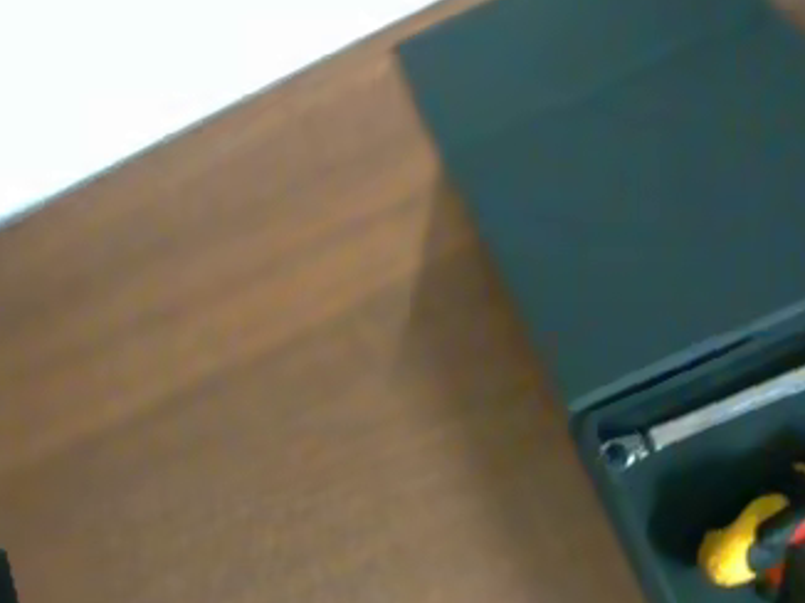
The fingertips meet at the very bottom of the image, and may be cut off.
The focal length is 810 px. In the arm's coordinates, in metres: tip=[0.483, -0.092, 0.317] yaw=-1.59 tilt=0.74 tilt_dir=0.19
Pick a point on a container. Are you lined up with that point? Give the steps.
Container: pixel (660, 240)
Going straight down, the gripper lands at: (520, 536)
Error right in the image ≈ 0.070 m
Error up in the image ≈ 0.130 m
Image right, in the arm's axes = (cos(yaw), sin(yaw)) = (cos(-1.59), sin(-1.59)) = (-0.019, -1.000)
Image up, in the arm's axes = (-sin(yaw), cos(yaw)) = (1.000, -0.019)
Move = error right · image right + error up · image up = 0.070 · (-0.019, -1.000) + 0.130 · (1.000, -0.019) = (0.129, -0.072) m
Goal = tip + move = (0.483, -0.092) + (0.129, -0.072) = (0.612, -0.164) m
Length of the move = √(0.129² + (-0.072)²) = 0.148 m
Lined up (within 0.02 m)? 0.148 ≥ 0.02, so no
